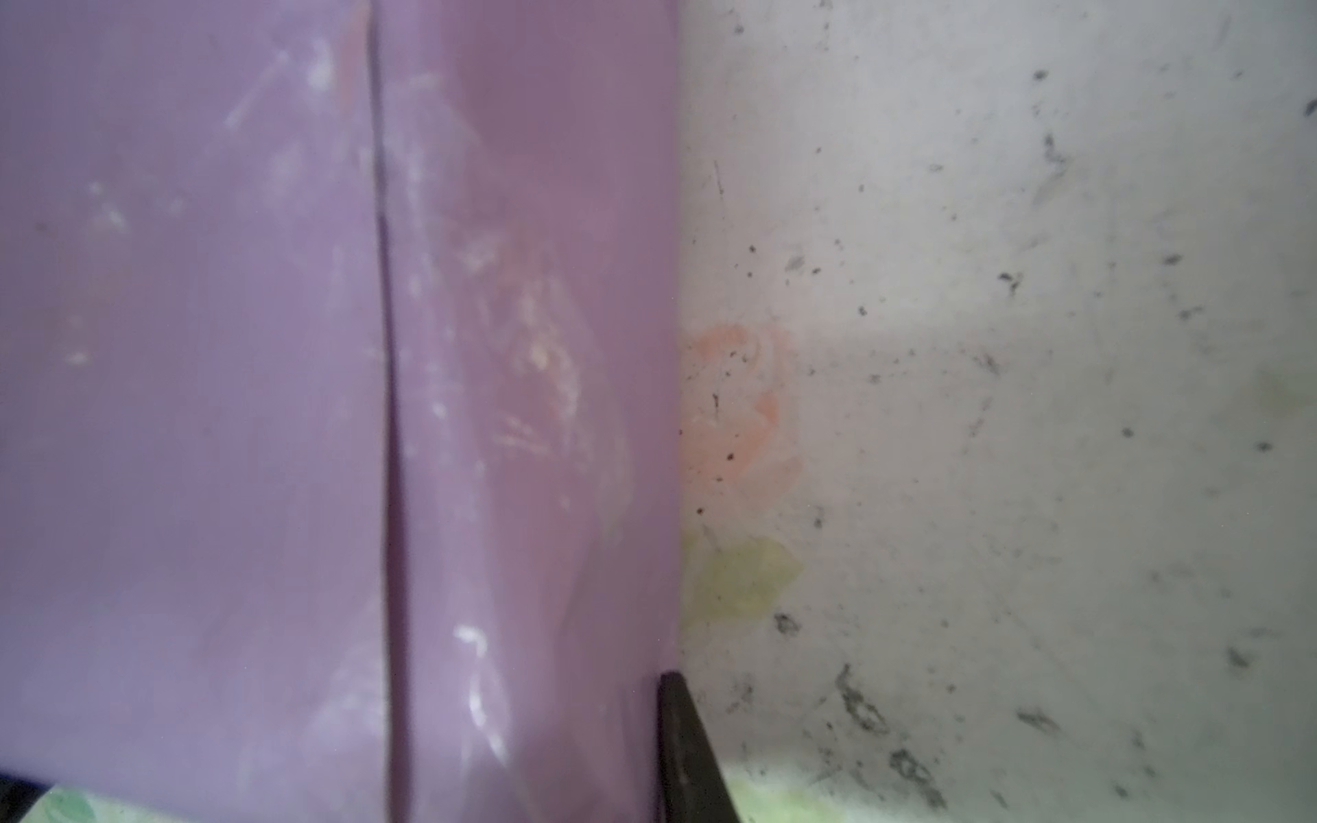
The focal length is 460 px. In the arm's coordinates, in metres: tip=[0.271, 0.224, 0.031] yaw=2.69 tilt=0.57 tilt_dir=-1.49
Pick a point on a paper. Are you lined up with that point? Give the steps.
Paper: at (321, 427)
Spot straight below the gripper: (667, 654)
Gap right in the picture ≈ -0.027 m
Gap up in the picture ≈ 0.051 m
Picture right, in the arm's axes = (cos(yaw), sin(yaw)) = (cos(2.69), sin(2.69)) = (-0.900, 0.436)
Picture up, in the arm's axes = (-sin(yaw), cos(yaw)) = (-0.436, -0.900)
Move = gap right × picture right + gap up × picture up = -0.027 × (-0.900, 0.436) + 0.051 × (-0.436, -0.900) = (0.002, -0.058) m
Target = tip + move = (0.271, 0.224) + (0.002, -0.058) = (0.273, 0.166) m
Length of the move = √(0.002² + (-0.058)²) = 0.058 m
Lined up (within 0.02 m)? 0.058 ≥ 0.02, so no
